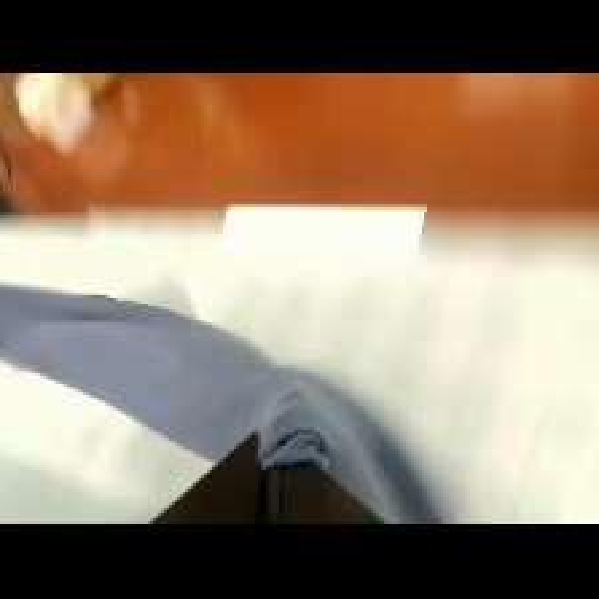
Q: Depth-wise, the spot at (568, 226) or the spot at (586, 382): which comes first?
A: The spot at (586, 382)
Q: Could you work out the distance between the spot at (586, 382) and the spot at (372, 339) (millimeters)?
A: Around 208 mm
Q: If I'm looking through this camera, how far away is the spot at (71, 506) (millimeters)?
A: Around 742 mm
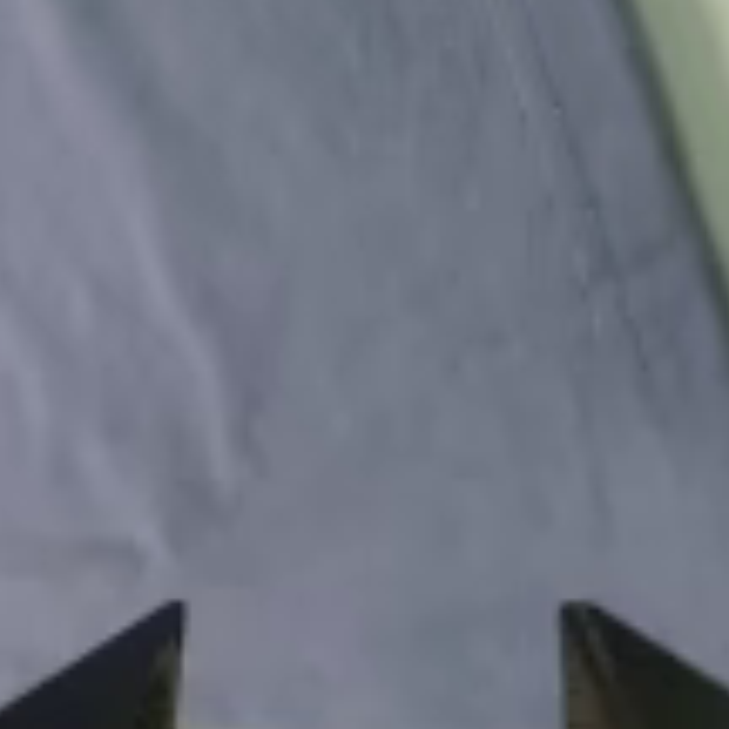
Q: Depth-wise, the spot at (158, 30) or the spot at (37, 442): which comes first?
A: The spot at (158, 30)
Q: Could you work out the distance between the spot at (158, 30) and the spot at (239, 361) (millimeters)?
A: Around 62 mm
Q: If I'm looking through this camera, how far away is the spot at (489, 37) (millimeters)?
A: Around 230 mm
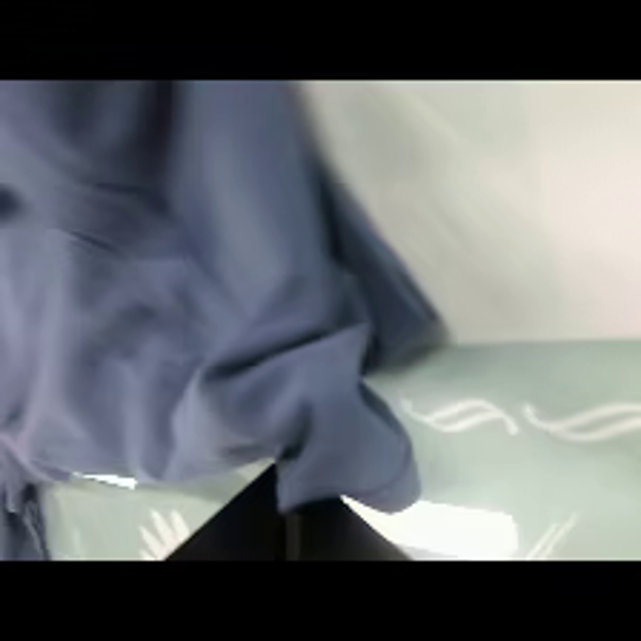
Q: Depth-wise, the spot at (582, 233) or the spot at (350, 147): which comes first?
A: The spot at (582, 233)
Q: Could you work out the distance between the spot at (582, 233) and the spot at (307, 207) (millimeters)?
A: Around 65 mm
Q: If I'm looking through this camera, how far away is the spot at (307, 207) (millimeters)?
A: Around 166 mm
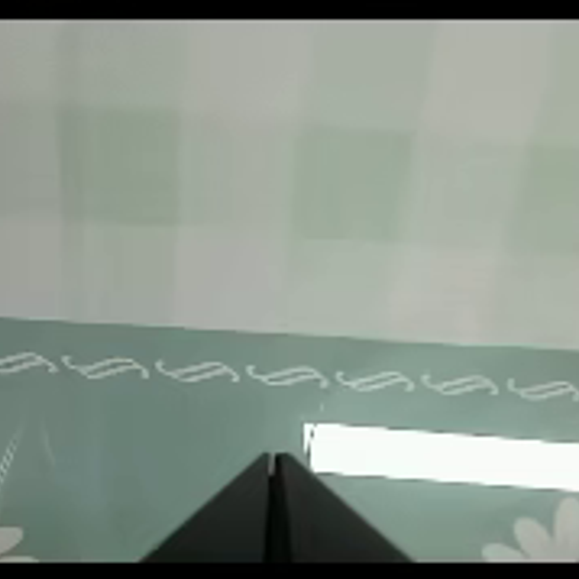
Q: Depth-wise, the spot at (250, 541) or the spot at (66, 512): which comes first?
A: The spot at (250, 541)
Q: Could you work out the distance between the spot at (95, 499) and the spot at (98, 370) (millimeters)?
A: Around 69 mm
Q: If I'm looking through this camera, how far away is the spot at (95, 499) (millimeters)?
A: Around 330 mm
